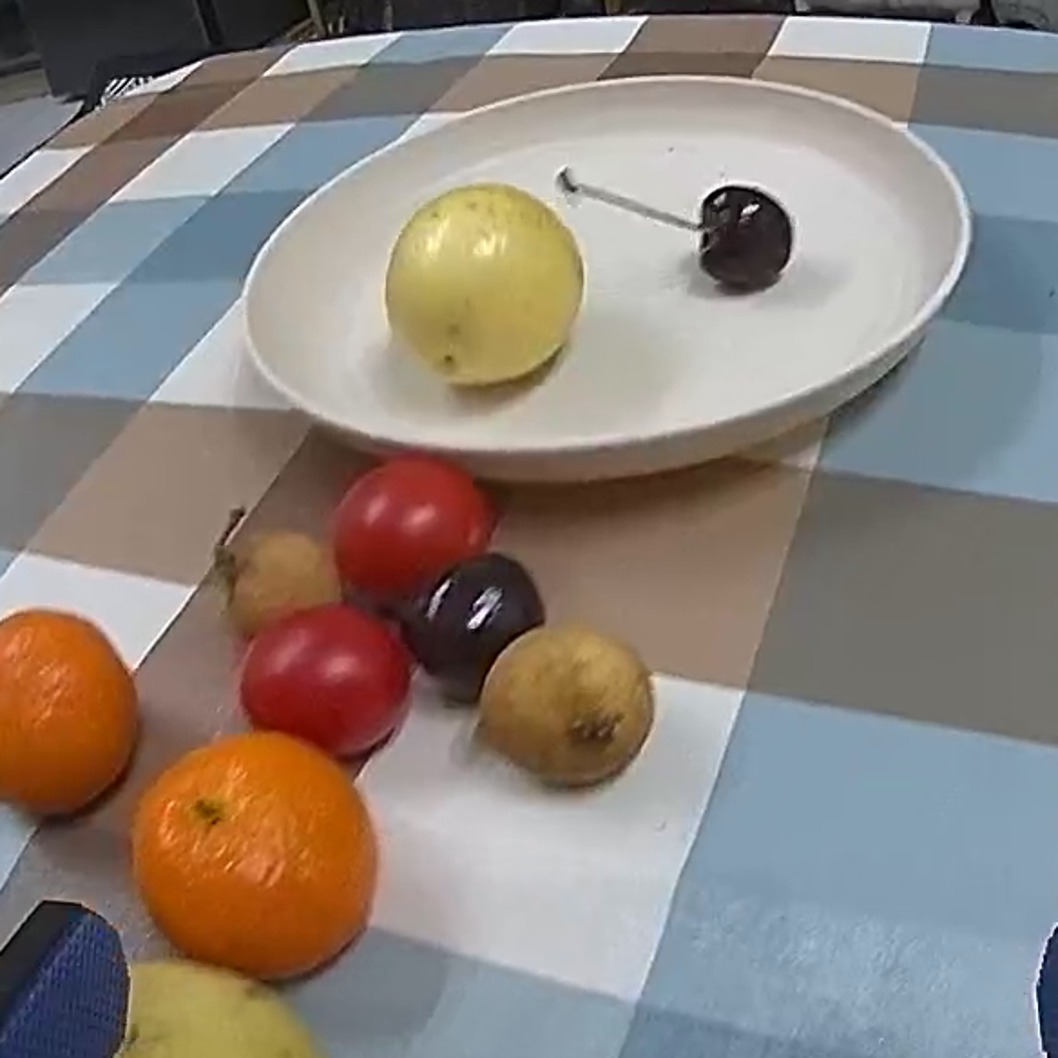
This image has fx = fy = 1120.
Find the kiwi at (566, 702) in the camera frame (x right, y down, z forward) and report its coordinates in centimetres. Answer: (-0.3, 1.5, 18.6)
